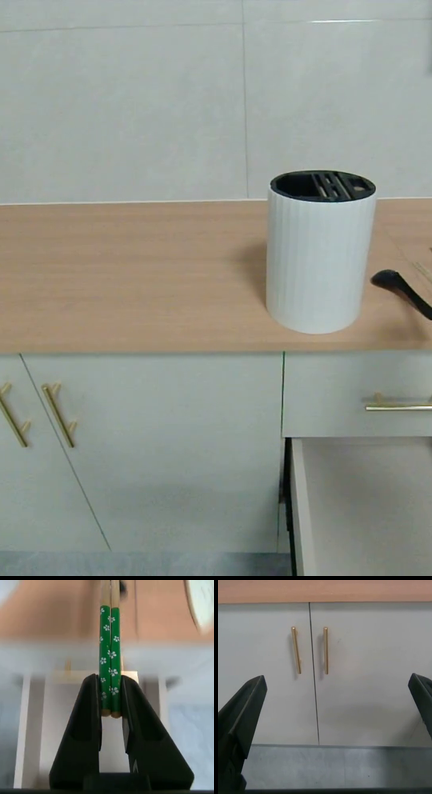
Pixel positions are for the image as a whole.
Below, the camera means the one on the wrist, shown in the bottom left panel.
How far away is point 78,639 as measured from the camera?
9.45 inches

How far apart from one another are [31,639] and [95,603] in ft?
0.31

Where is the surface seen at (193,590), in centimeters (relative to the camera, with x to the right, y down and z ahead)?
(11.1, -12.5, 25.5)

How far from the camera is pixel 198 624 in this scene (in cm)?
25.6

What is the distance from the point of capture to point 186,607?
0.859 feet

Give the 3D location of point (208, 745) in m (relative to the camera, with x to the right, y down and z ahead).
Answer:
(0.498, 0.288, 0.978)

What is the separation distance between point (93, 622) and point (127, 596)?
61mm

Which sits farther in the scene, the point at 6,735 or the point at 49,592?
the point at 6,735

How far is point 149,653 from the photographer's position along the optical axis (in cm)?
33.2

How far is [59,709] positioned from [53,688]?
71 mm

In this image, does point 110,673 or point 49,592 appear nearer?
point 110,673

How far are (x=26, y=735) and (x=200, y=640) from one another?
0.40 metres

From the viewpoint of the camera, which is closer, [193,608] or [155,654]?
[193,608]

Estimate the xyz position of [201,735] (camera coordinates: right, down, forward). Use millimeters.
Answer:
(468, 243, 987)

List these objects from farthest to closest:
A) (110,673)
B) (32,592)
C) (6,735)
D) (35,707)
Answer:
(6,735), (35,707), (32,592), (110,673)

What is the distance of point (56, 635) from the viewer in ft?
0.78

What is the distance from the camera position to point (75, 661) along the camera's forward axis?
33.8cm

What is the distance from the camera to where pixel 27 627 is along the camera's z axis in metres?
0.23

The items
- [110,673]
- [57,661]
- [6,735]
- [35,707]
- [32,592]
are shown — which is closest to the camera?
[110,673]

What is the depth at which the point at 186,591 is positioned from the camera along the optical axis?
0.866 feet

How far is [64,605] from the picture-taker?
24.7 cm

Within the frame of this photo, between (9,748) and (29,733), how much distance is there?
22.56 inches

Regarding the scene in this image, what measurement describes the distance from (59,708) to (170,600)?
45.7cm
